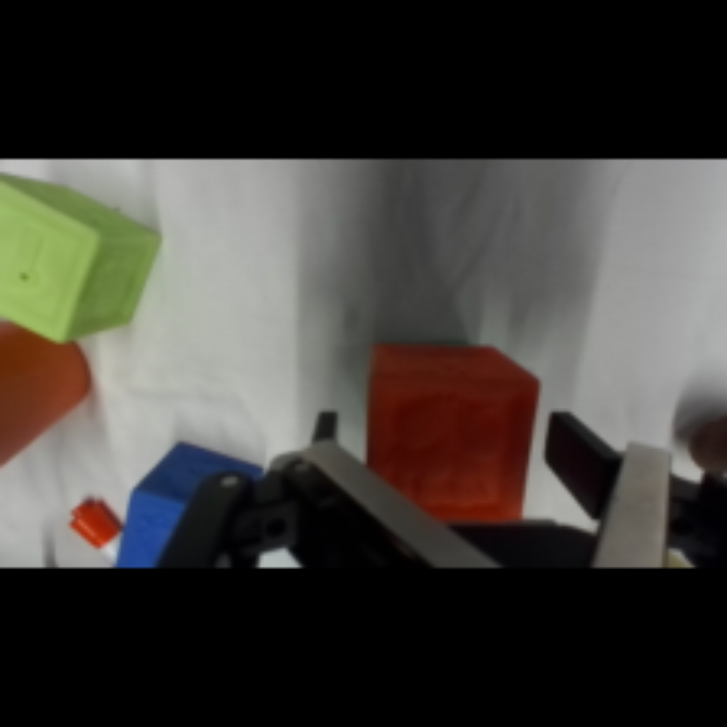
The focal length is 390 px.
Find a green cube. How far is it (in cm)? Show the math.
Pixel: (73, 267)
Edge pixels: (35, 330), (85, 199)
Size in the image = sqrt((85 - 35)^2 + (330 - 199)^2) = 140 px
True size: about 6.4 cm
Distance = focal length * true size / size in the image = 390 * 6.4 / 140 = 17.8 cm
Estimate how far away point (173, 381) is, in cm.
22.7
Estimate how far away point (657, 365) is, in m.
0.221
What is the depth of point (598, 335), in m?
0.217
